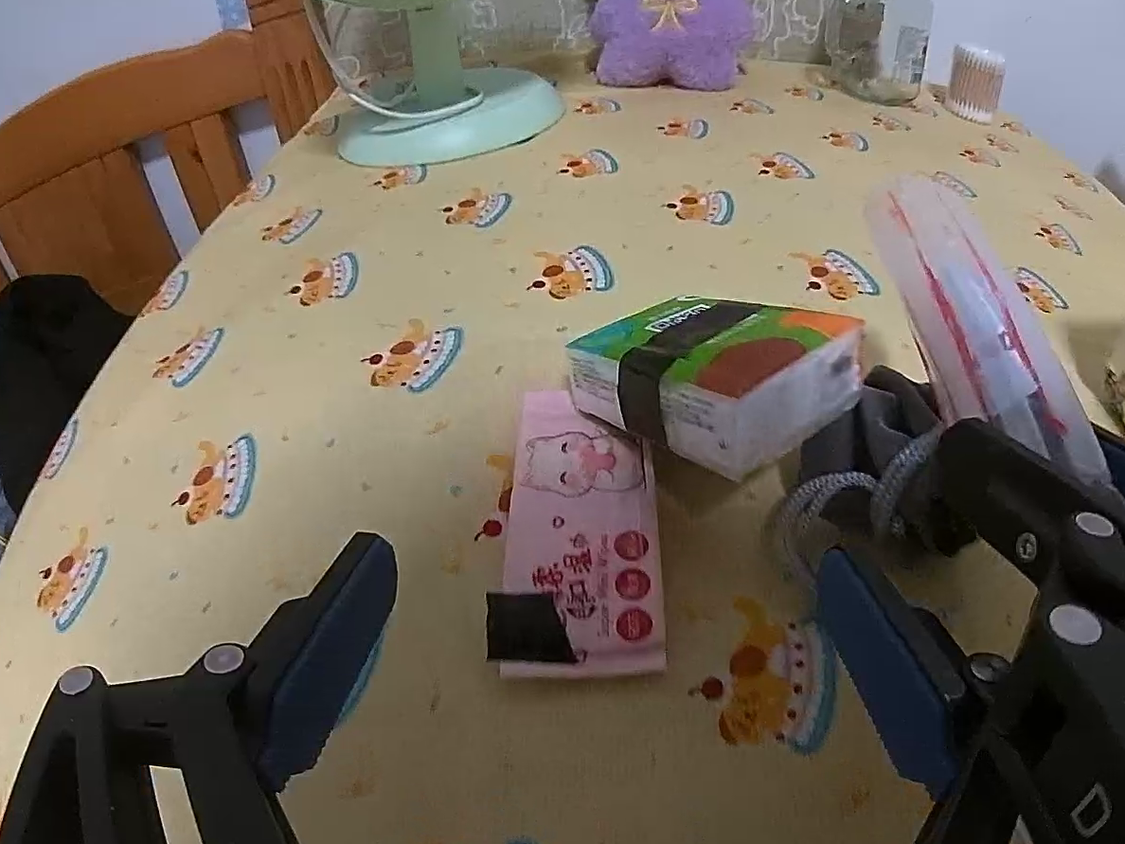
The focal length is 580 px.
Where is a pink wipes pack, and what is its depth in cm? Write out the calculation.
Position in the image: (582, 524)
Edges: (506, 533), (656, 536)
Apparent span = sqrt((656 - 506)^2 + (536 - 533)^2) = 150 px
Real span ≈ 3.8 cm
Depth = focal length * real span / apparent span = 580 * 3.8 / 150 = 14.7 cm
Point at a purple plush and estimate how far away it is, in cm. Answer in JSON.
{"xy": [671, 15], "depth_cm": 39.2}
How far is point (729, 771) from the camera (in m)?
0.108
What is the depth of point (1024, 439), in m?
0.092
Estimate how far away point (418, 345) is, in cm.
21.5
